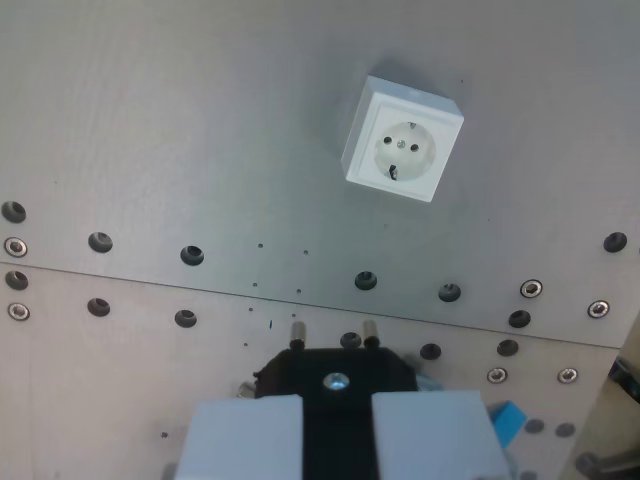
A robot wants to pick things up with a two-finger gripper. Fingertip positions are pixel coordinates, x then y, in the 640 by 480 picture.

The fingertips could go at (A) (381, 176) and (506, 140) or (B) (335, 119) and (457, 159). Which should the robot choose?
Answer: B

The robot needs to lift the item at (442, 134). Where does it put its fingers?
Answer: [[340, 120], [456, 152]]

